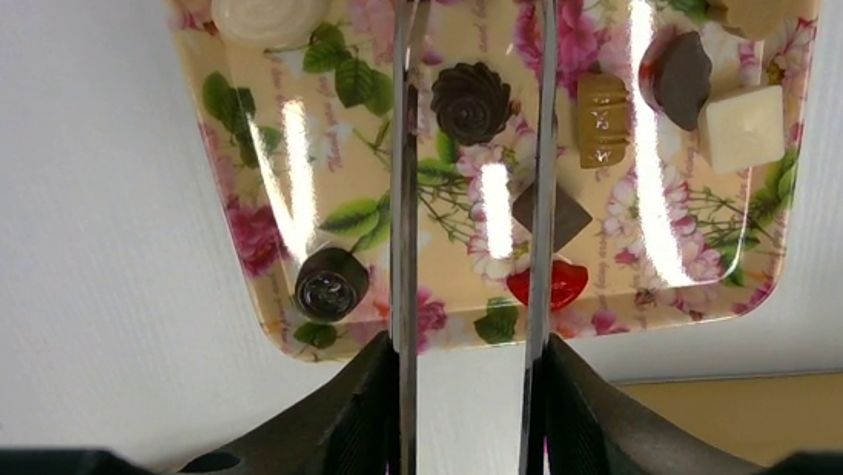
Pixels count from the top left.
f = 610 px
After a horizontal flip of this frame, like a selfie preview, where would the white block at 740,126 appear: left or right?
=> left
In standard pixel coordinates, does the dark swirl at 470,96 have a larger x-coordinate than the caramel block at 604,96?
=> no
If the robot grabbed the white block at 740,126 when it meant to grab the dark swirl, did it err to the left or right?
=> right
